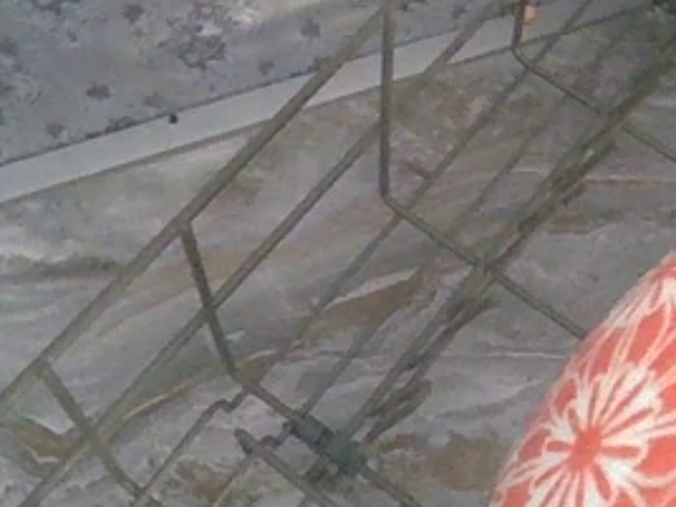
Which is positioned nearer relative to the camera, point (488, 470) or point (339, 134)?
point (488, 470)

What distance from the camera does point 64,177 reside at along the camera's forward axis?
533 mm

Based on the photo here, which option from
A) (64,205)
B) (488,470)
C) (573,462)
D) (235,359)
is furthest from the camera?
(64,205)

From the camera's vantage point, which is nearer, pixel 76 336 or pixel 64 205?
pixel 76 336

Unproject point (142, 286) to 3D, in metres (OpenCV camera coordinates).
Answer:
(-0.094, 0.017, 0.496)

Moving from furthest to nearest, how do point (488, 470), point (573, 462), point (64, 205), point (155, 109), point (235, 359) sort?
point (155, 109), point (64, 205), point (235, 359), point (488, 470), point (573, 462)

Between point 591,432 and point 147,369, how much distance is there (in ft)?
1.36

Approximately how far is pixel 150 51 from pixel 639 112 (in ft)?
0.86

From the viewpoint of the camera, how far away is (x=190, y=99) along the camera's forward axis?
1.845ft

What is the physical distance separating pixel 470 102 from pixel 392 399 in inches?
7.02

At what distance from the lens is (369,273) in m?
0.49

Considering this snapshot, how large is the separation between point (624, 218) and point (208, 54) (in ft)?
0.77

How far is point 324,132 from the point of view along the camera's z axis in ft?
1.76

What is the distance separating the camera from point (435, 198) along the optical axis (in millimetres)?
514

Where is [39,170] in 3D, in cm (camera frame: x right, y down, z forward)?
(-15.4, -4.2, 53.9)

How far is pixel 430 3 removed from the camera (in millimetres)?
565

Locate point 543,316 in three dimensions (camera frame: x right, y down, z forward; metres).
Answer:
(0.101, 0.031, 0.479)

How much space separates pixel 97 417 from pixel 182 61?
19.1cm

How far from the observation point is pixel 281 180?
52.2cm

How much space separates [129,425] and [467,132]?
0.23m

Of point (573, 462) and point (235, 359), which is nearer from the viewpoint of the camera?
point (573, 462)

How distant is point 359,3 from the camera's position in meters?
0.55

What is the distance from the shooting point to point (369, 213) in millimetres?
511
